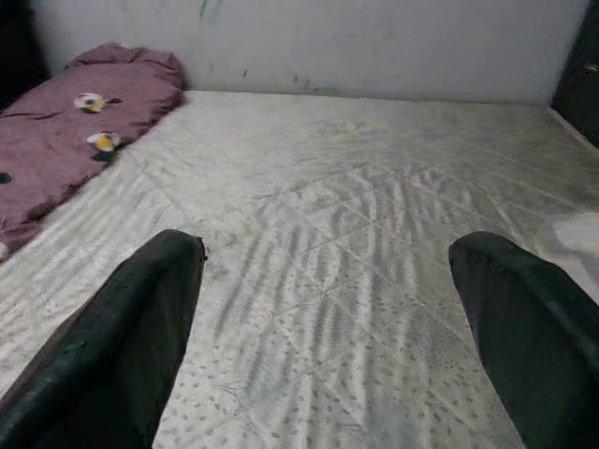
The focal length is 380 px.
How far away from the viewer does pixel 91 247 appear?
0.69 m

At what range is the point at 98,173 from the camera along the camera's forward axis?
2.997ft

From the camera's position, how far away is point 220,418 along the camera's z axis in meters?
0.44

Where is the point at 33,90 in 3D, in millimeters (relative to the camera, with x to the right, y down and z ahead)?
(-853, -422, 1238)

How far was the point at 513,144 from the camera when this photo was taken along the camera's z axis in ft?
3.27

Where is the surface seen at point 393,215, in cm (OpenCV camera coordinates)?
(18.8, -1.0, 75.4)

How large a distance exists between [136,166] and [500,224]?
2.704 feet

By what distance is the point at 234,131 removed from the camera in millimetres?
1098

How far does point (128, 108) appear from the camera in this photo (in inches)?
45.94

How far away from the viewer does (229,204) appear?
31.32 inches

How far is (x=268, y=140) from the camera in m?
1.04

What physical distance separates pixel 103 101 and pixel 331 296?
1.04 meters

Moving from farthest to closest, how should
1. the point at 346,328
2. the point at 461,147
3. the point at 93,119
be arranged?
the point at 93,119 > the point at 461,147 > the point at 346,328

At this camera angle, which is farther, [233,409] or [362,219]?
[362,219]

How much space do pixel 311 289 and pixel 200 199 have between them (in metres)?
0.35

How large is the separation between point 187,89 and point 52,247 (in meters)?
0.89

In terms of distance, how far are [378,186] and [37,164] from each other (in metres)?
0.81

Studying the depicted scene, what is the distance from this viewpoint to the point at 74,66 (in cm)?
134.9

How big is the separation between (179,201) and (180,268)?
2.488 feet

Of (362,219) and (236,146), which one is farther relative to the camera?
(236,146)

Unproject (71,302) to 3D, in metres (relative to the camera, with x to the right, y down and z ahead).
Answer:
(-0.346, 0.125, 0.587)

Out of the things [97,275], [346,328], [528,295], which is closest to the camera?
[528,295]

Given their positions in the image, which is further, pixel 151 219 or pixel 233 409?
pixel 151 219
